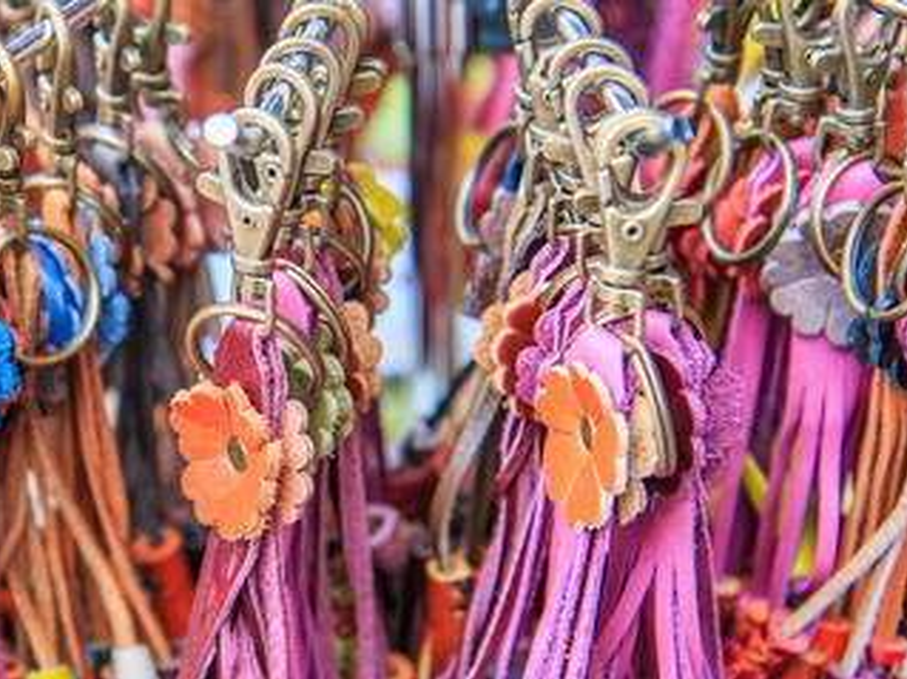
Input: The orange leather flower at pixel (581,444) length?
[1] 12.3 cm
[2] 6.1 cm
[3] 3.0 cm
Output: [3] 3.0 cm
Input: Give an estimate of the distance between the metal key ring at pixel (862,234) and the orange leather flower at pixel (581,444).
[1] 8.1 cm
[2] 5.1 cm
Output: [1] 8.1 cm
